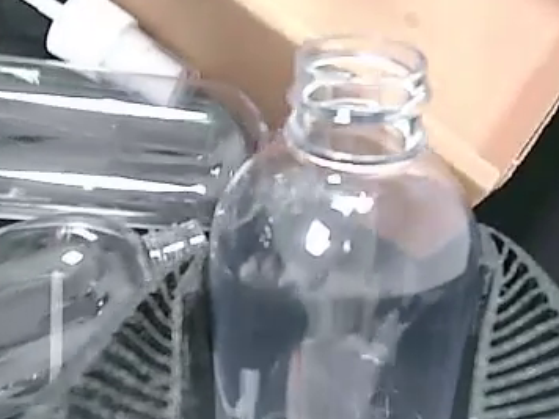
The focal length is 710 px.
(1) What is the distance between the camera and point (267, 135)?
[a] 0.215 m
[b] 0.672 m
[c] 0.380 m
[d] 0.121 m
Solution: a
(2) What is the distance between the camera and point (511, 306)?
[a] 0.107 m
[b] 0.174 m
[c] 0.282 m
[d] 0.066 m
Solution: a
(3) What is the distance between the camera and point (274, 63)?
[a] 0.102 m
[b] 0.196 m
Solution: b
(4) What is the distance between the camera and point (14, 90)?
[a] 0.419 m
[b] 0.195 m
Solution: b
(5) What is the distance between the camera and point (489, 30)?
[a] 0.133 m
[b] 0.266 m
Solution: b
